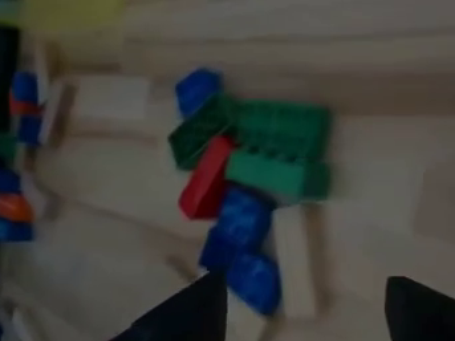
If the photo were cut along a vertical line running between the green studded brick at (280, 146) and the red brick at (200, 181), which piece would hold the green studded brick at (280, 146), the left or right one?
right
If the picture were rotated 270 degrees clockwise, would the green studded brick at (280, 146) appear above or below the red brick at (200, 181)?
above
